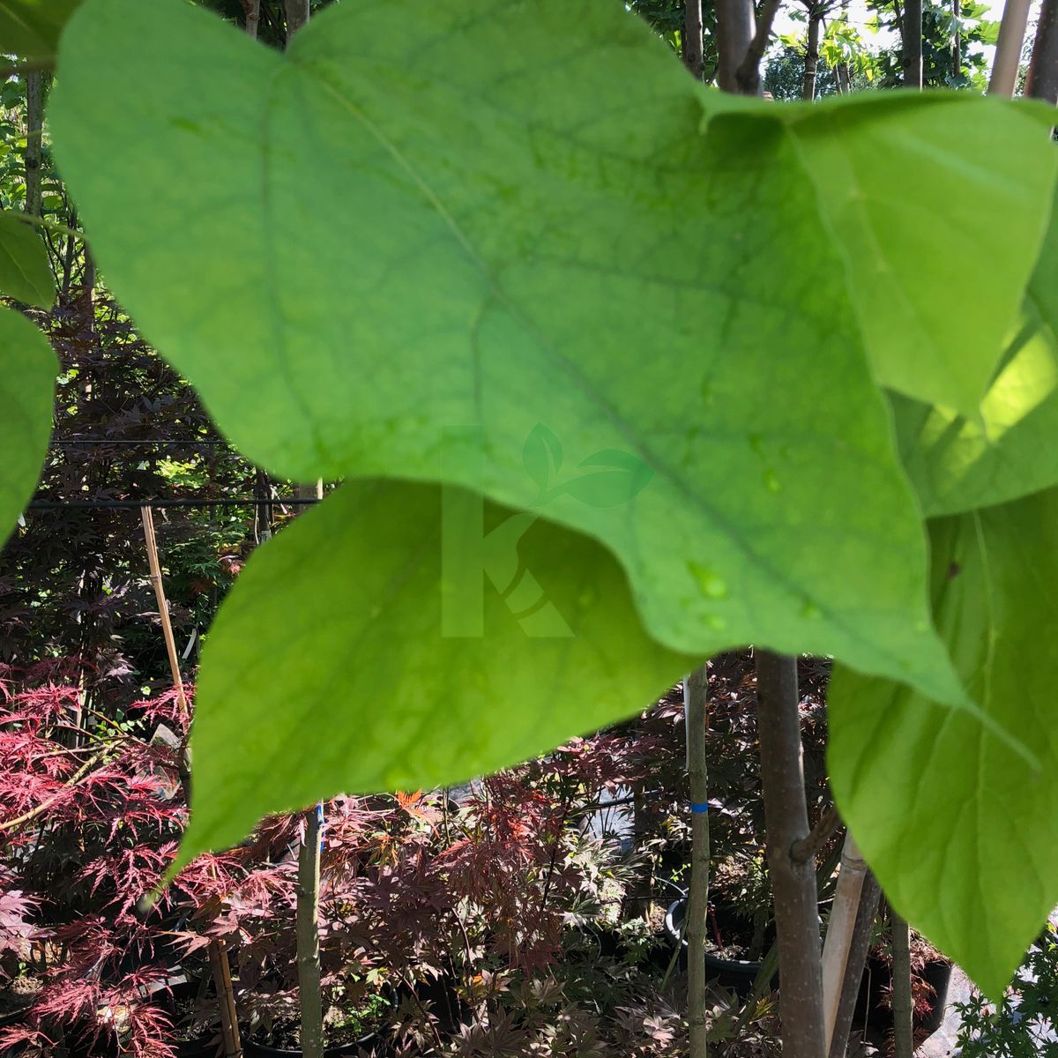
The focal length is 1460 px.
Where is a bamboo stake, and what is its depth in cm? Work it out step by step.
Position in the image: (163, 607)
Opposite edges: (144, 507), (184, 716)
Size in pixels = √((184 - 144)² + (716 - 507)²) = 213 px
Actual size ≈ 66.2 cm
Depth = focal length · actual size / size in pixels = 1460 · 66.2 / 213 = 453.8 cm
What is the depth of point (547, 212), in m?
1.49
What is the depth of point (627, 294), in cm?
147.1
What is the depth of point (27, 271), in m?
2.15
